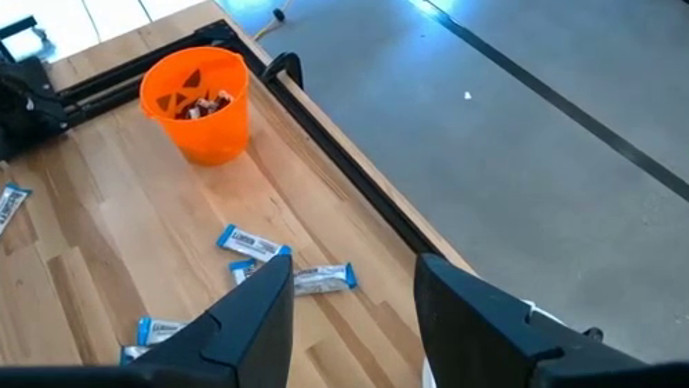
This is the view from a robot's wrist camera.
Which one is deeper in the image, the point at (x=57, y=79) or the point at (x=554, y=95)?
the point at (x=554, y=95)
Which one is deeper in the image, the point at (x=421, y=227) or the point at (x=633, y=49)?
the point at (x=633, y=49)
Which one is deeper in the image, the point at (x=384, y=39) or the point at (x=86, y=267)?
the point at (x=384, y=39)
